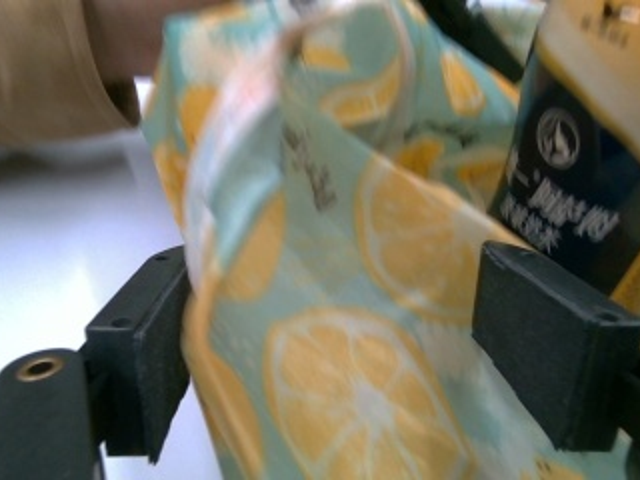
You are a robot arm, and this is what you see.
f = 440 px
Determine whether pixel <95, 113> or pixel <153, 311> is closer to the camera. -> Pixel <153, 311>, by the look of it.
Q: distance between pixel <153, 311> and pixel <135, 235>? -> Looks like 17.2 centimeters.
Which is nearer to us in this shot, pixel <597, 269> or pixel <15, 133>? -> Pixel <597, 269> sits closer.
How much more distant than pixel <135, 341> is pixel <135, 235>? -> Estimated 16.2 centimeters.
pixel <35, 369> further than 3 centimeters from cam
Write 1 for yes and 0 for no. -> 1
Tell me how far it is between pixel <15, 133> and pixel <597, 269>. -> 28.7 centimeters
